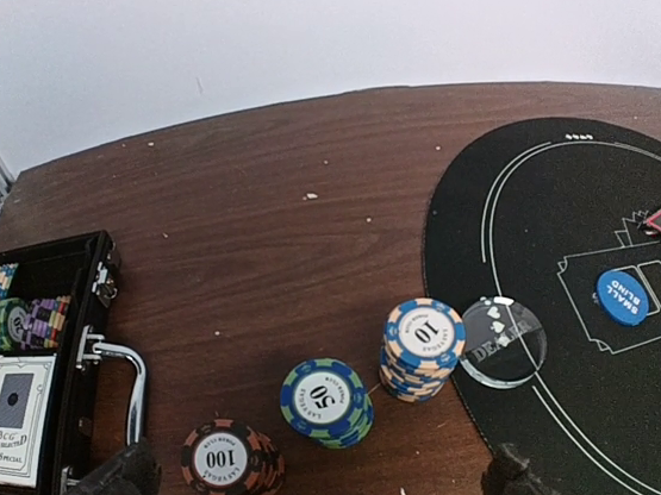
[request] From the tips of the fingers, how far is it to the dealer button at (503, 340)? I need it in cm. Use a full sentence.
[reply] The distance separating the dealer button at (503, 340) from the fingertips is 18.0 centimeters.
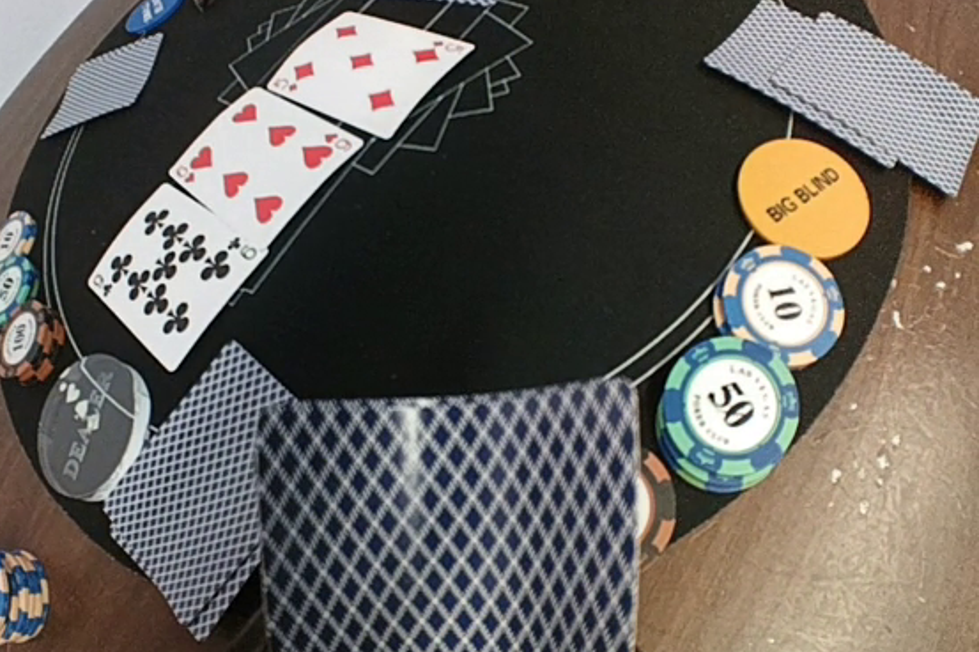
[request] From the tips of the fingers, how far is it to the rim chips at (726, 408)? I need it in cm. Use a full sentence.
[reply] The distance separating the rim chips at (726, 408) from the fingertips is 10.1 centimeters.
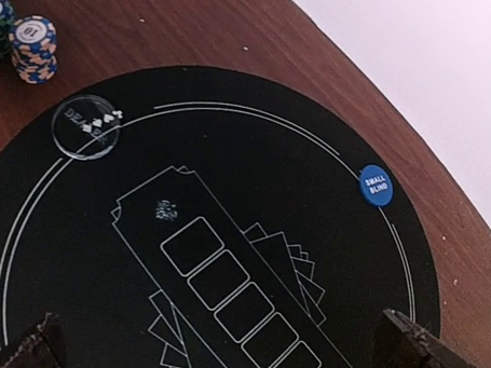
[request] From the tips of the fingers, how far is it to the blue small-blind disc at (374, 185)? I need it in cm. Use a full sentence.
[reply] The distance separating the blue small-blind disc at (374, 185) from the fingertips is 33.6 centimeters.
